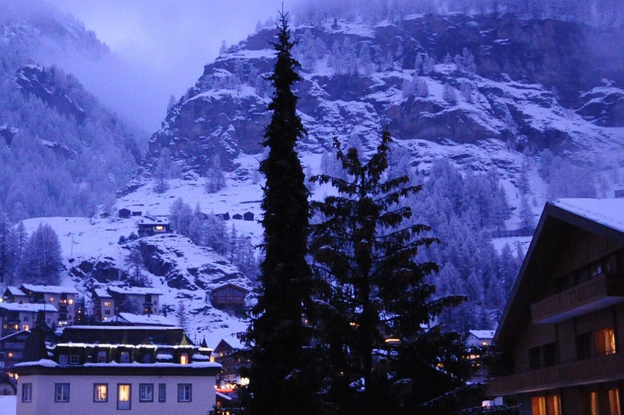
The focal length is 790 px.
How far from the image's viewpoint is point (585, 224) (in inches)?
1344

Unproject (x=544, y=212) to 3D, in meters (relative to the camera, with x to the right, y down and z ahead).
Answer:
(11.05, 0.29, 38.31)

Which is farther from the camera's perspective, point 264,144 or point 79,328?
point 79,328

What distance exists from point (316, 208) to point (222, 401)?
6028 mm

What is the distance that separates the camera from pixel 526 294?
143ft

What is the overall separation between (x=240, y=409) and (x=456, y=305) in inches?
267

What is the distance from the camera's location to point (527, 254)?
41110mm

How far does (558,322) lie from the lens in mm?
40908

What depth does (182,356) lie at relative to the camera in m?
67.6

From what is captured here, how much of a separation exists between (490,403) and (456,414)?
4584 centimetres

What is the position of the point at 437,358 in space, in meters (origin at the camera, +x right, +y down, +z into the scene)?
(2.98, 3.60, 18.78)

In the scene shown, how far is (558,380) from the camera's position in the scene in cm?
3879

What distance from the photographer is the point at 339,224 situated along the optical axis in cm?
1963

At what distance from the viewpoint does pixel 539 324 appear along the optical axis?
43062mm

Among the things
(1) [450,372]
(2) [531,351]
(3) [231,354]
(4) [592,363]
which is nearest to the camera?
(3) [231,354]

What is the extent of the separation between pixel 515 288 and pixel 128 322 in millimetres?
46674

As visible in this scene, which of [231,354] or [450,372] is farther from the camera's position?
[450,372]

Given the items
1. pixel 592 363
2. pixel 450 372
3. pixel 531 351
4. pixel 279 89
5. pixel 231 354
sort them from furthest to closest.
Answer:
pixel 531 351, pixel 592 363, pixel 450 372, pixel 279 89, pixel 231 354

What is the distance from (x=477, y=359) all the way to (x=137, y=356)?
51.9 m

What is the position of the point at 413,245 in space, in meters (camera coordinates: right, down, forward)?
(2.39, 0.91, 18.87)

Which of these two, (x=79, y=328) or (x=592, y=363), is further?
(x=79, y=328)

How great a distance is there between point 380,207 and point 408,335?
320cm

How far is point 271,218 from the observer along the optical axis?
14.3 m
